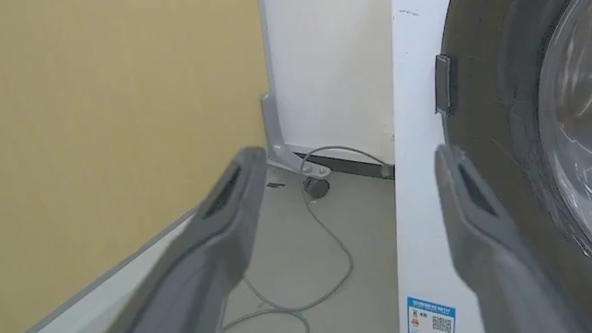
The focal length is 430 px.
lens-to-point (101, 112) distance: 31 inches
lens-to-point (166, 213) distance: 39 inches
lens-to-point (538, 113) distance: 16 inches
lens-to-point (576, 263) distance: 17 inches
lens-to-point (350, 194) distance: 46 inches
